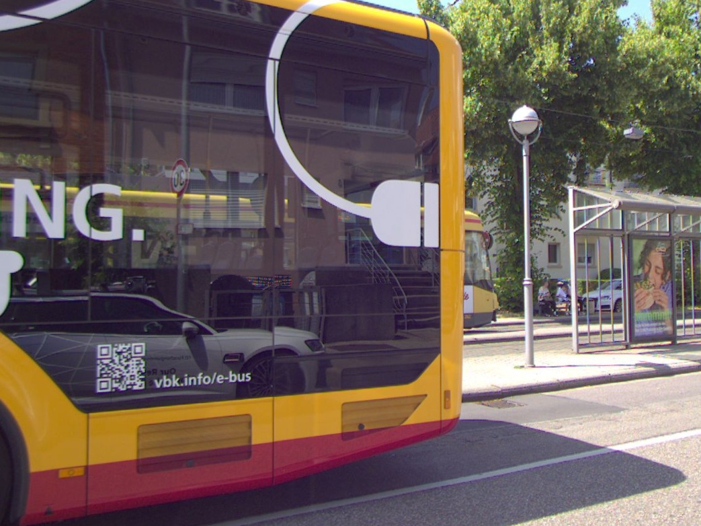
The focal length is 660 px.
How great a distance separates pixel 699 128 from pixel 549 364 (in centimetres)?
2257

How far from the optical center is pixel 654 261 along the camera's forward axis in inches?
475

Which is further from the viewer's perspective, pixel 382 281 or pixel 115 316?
pixel 382 281

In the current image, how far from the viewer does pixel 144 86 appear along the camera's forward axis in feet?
12.7

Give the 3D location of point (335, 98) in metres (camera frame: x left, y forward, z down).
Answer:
(0.10, 4.31, -1.03)

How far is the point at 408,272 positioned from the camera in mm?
4441

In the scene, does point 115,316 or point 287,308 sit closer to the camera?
point 115,316

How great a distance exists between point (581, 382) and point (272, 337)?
232 inches

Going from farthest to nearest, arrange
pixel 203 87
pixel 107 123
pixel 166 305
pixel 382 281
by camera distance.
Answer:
pixel 107 123, pixel 382 281, pixel 203 87, pixel 166 305

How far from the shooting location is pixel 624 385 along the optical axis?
8.15 metres

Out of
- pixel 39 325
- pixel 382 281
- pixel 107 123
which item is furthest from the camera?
pixel 107 123

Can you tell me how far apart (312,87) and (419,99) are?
28.5 inches

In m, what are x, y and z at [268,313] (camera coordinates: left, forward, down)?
(0.47, 3.86, 0.28)

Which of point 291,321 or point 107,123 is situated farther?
point 107,123

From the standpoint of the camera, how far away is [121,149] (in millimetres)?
5614

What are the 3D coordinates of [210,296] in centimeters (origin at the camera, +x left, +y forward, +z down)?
(80, 383, 18)

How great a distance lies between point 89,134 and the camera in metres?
3.53

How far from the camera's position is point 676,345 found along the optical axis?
443 inches

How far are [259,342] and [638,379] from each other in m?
6.47

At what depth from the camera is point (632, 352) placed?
10529 mm

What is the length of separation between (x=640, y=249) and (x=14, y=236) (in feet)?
36.3

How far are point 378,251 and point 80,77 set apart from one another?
2.02 meters

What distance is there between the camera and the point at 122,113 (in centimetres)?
538
